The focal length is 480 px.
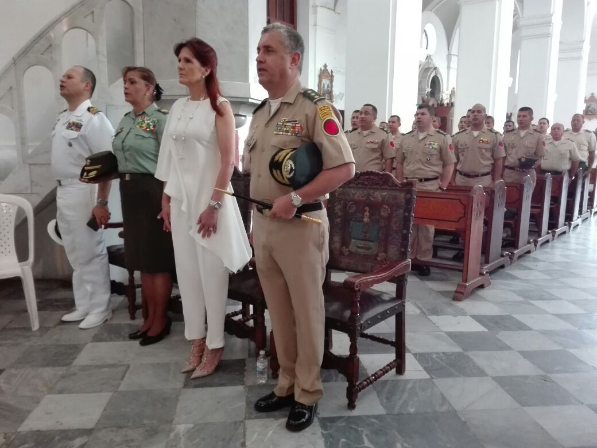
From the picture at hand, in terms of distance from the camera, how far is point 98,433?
202 cm

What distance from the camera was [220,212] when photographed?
2314mm

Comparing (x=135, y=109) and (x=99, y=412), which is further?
(x=135, y=109)

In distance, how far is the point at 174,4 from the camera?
11.3 ft

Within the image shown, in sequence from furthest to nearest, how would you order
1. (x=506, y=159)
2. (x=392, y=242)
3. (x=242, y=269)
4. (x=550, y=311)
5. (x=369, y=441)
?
(x=506, y=159), (x=550, y=311), (x=242, y=269), (x=392, y=242), (x=369, y=441)

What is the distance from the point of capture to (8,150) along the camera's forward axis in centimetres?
436

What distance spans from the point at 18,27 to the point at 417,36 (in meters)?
4.83

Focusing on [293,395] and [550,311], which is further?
[550,311]

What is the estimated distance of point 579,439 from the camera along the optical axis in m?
2.01

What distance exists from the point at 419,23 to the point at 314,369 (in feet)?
19.7

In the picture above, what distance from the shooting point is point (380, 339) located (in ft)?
8.64

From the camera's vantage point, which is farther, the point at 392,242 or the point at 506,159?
the point at 506,159

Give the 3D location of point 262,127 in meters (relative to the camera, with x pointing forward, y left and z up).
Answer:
(1.93, 0.14, 0.39)

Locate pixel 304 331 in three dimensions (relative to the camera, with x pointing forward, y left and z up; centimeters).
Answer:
(196, -2, -44)

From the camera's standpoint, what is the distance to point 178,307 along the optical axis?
3.42m

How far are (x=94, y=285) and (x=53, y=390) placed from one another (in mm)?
1023

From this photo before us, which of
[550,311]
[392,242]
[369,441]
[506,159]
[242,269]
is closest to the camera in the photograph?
[369,441]

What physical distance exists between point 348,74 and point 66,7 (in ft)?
11.5

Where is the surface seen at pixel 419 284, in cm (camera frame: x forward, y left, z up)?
(442, -112, -55)

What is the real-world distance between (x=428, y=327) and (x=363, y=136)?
2.97 m

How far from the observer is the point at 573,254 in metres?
5.82

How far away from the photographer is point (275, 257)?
191 centimetres

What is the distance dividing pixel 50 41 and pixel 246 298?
2.60m
